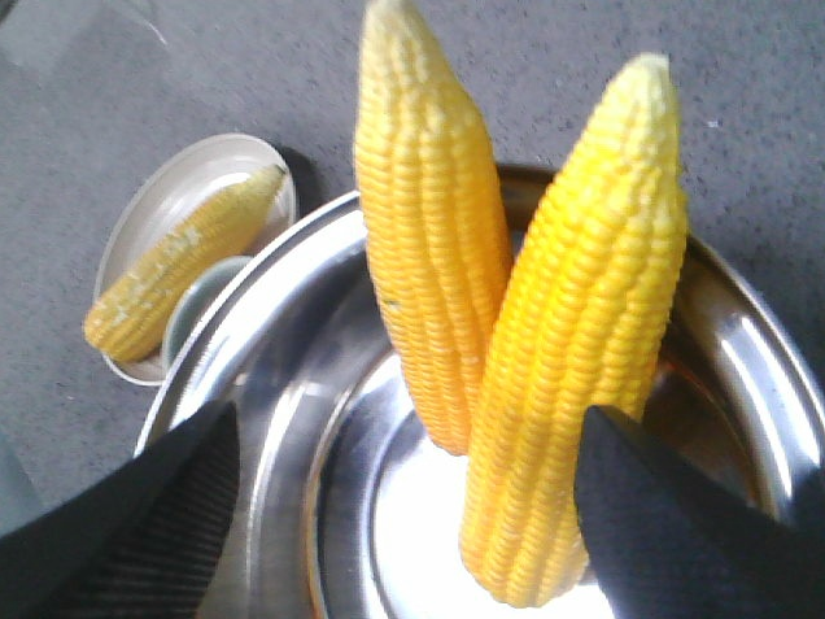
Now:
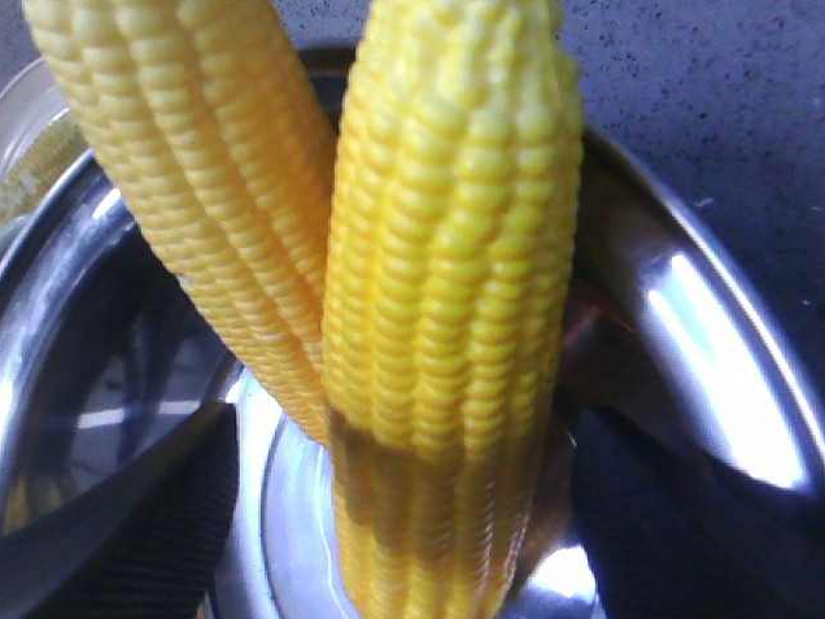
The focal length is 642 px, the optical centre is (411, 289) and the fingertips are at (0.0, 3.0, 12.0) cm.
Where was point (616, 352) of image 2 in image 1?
[681, 403]
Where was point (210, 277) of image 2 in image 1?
[416, 304]
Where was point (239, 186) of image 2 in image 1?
[457, 248]
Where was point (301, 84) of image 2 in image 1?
[498, 191]
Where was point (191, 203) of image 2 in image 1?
[425, 255]
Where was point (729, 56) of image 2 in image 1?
[781, 187]
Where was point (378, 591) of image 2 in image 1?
[499, 540]
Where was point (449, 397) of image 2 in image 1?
[586, 387]
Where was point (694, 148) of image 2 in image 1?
[750, 253]
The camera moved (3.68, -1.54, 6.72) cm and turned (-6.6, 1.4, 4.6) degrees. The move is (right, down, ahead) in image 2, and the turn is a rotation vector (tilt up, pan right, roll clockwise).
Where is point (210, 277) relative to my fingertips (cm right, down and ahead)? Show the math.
Match in image 1: (416, 304)
Lens distortion: small
With the camera's turn undone = (416, 304) rotated by (6.6, -1.4, -4.6) degrees = (399, 230)
Disparity in x = 399 − 210 = 189 px
Pixels from centre = 399 − 411 = -12 px
Depth = (focal length × move right − pixels from centre × move ahead) / disparity = (642 × 3.68 − (-12) × 6.72) / 189 = (2362.56 − (-80.64)) / 189 = 2443.2 / 189 = 12.9 cm
Right of the camera = (x − centre x) × depth / focal length = (210 − 411) × 12.9 / 642 = -4.0 cm
Down from the camera = (y − centre y) × depth / focal length = (277 − 289) × 12.9 / 642 = -0.2 cm
Offset = (right, down, depth) − fingertips = (-4.0, -0.2, 12.9) − (0.0, 3.0, 12.0) = (-4.0, -3.2, 0.9) cm
Would the fingertips close on that exact spot? no
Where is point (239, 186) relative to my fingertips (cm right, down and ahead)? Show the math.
Match in image 1: (457, 248)
Lens distortion: small
With the camera's turn undone = (457, 248) rotated by (6.6, -1.4, -4.6) degrees = (435, 170)
Disparity in x = 435 − 239 = 196 px
Pixels from centre = 435 − 411 = 24 px
Depth = (focal length × move right − pixels from centre × move ahead) / disparity = (642 × 3.68 − 24 × 6.72) / 196 = (2362.56 − 161.28) / 196 = 2201.28 / 196 = 11.2 cm
Right of the camera = (x − centre x) × depth / focal length = (239 − 411) × 11.2 / 642 = -3.0 cm
Down from the camera = (y − centre y) × depth / focal length = (186 − 289) × 11.2 / 642 = -1.8 cm
Offset = (right, down, depth) − fingertips = (-3.0, -1.8, 11.2) − (0.0, 3.0, 12.0) = (-3.0, -4.8, -0.8) cm
Would the fingertips close on that exact spot? no
